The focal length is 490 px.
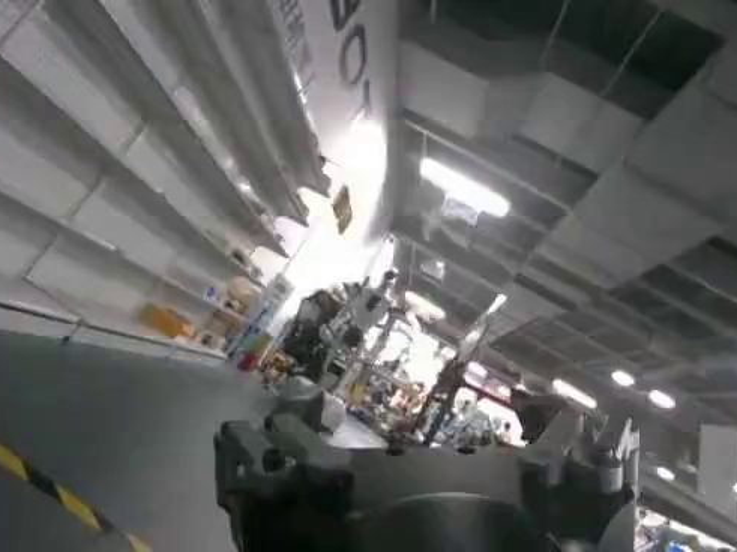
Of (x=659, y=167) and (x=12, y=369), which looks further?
(x=659, y=167)

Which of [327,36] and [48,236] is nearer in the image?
[48,236]

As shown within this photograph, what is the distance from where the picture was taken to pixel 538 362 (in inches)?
372.23

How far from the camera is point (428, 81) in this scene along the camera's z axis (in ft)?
15.938

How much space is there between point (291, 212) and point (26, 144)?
7.695ft

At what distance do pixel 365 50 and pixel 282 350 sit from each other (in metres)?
3.367

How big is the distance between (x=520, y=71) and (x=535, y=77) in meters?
0.167

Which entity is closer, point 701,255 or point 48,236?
point 48,236

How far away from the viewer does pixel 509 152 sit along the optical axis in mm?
5400

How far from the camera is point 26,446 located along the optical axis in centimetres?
111.9

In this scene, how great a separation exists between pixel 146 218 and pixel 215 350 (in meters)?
1.661

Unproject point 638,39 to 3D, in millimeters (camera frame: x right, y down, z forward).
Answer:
(1976, -1725, 3453)

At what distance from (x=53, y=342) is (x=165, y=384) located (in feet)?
1.973

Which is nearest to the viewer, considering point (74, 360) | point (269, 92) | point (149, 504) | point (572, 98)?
point (149, 504)

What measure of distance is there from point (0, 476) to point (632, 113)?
4.292 meters

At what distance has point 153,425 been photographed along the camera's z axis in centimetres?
178.0

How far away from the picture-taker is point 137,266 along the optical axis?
2.651 m

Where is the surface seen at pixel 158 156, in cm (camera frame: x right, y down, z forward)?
(-99.2, -56.4, 237.7)

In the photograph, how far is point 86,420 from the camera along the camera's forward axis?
1468mm

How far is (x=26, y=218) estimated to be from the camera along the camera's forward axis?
6.047ft

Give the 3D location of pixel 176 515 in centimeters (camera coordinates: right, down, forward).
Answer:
(-47.7, 59.6, 122.8)

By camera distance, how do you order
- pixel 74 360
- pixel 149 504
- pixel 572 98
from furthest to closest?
pixel 572 98 > pixel 74 360 > pixel 149 504

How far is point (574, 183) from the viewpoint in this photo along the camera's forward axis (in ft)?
17.167
